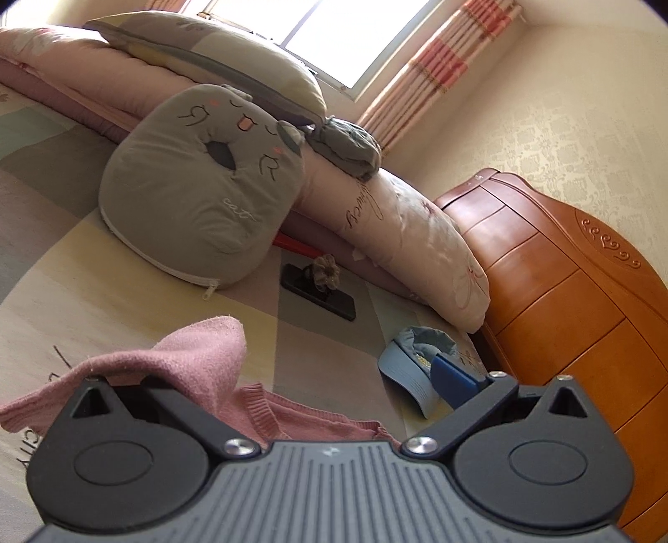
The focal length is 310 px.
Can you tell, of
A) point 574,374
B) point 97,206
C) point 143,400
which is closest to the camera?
point 143,400

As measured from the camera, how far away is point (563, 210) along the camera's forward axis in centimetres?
98.0

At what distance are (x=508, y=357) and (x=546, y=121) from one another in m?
1.35

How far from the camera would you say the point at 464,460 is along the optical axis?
0.05m

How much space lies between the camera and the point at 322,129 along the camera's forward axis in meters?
0.61

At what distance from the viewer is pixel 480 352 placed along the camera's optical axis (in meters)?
0.93

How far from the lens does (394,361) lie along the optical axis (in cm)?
55.8

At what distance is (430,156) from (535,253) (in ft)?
4.69

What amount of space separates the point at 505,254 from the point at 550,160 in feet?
2.13

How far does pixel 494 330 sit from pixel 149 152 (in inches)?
41.96

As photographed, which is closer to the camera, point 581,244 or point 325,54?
point 581,244

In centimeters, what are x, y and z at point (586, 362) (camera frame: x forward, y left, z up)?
(63.0, -71.6, -22.6)

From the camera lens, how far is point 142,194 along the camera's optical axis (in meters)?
0.36

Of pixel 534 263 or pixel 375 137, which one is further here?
pixel 375 137

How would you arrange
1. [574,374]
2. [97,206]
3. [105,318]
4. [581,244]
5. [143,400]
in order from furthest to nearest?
[581,244], [574,374], [97,206], [105,318], [143,400]

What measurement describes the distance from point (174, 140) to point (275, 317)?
1.062 feet

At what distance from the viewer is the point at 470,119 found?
1872 millimetres

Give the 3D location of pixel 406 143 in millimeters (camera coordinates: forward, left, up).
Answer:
(2166, -579, 1062)

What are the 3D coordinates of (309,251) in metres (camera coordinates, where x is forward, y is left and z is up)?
(0.678, 0.046, 0.067)

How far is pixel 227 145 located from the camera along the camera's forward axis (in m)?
0.46

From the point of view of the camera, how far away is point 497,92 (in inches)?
66.42

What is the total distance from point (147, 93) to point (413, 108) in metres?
1.98
